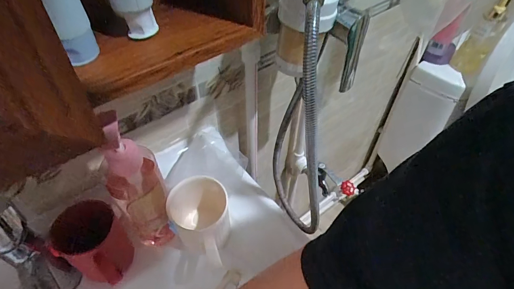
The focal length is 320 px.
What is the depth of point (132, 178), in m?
0.39
